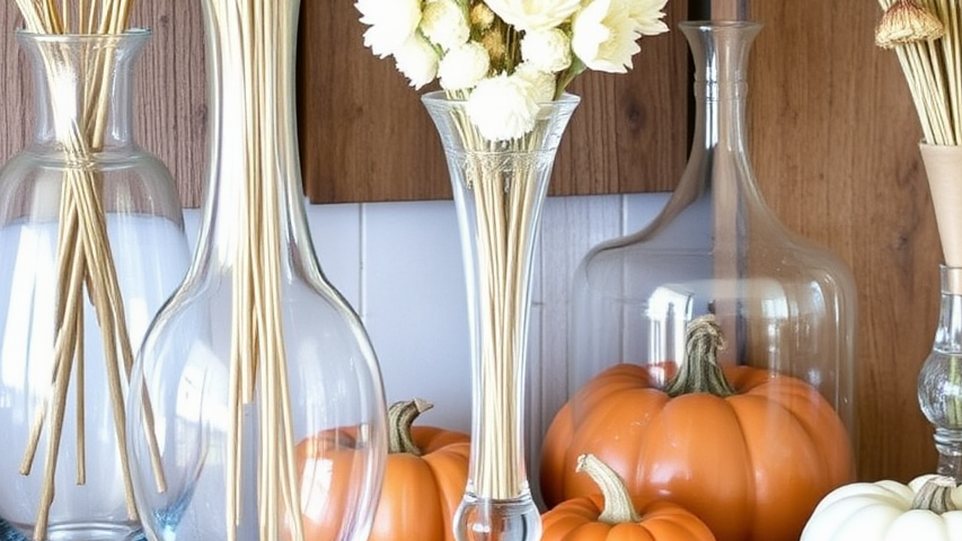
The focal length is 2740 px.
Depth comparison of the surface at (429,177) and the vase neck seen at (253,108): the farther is the surface at (429,177).
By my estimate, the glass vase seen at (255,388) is one hundred ten centimetres from the camera.
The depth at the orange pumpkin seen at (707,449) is one hundred twenty-three centimetres.
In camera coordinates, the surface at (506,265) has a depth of one hundred twelve centimetres.
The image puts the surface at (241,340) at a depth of one hundred ten centimetres.
